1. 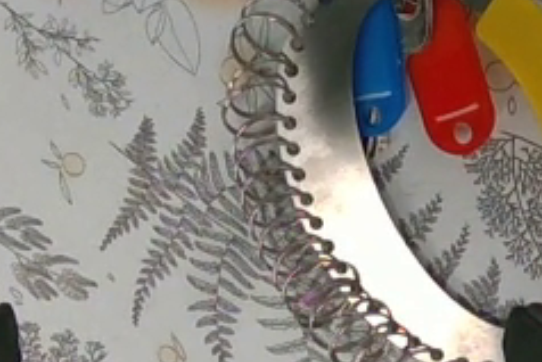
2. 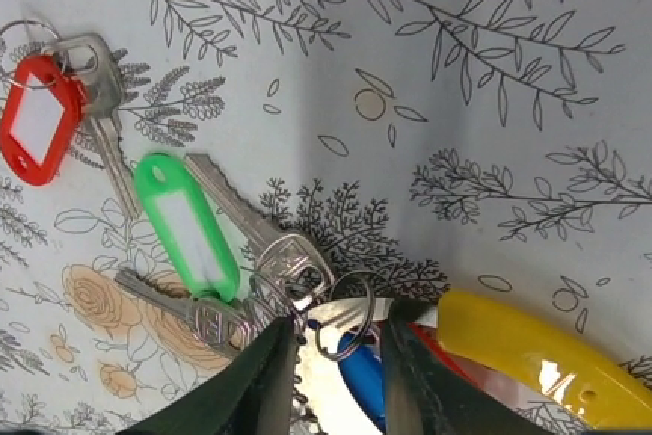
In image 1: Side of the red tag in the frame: right.
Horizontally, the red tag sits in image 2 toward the left.
